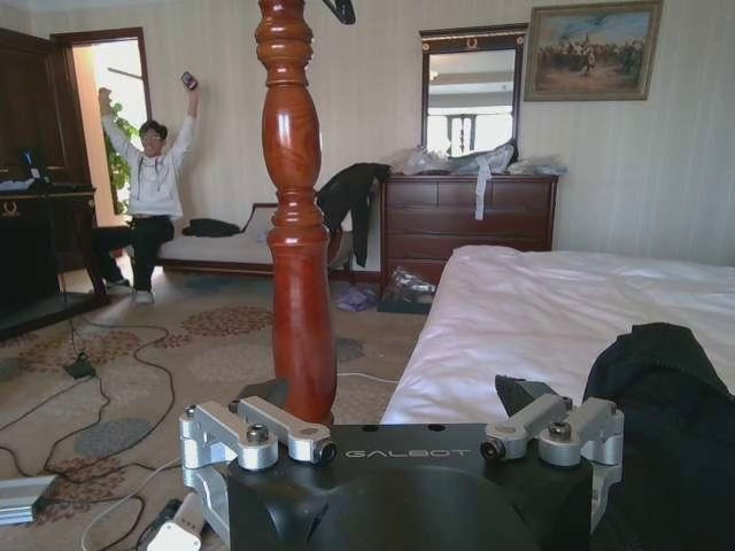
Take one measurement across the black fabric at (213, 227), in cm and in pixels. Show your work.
Actual size: about 44.0 cm
Edge pixels: (185, 227), (238, 227)
Size in the image = 238 - 185 = 53 px
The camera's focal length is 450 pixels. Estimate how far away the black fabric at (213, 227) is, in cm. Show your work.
Distance from the camera = focal length * actual size / size in the image = 450 * 44.0 / 53 = 373.6 cm
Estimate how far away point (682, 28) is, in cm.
297.2
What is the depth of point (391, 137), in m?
3.552
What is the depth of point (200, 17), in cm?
366.9
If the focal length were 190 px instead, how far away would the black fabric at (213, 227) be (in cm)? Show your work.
Distance from the camera = focal length * actual size / size in the image = 190 * 44.0 / 53 = 157.7 cm
